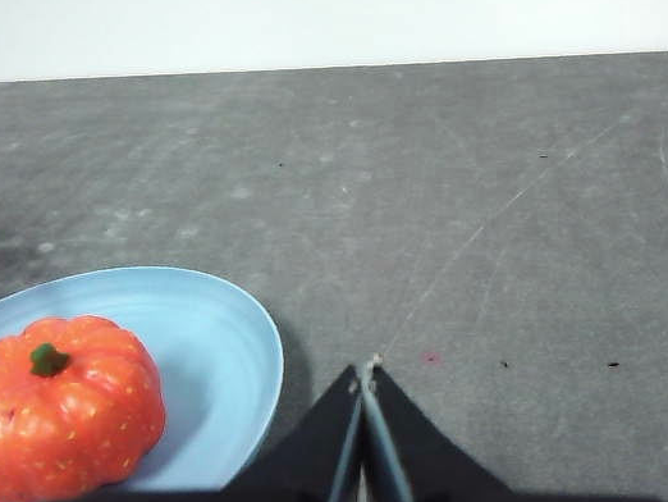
Estimate how far from the lens the plate located at (225, 334) is. No need to be exact. Write numbers in words. -> thirty-two centimetres
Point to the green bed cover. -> no green bed cover in this image
distance camera pixel (575, 64)
No need to be exact. Write numbers in words. -> sixty-seven centimetres
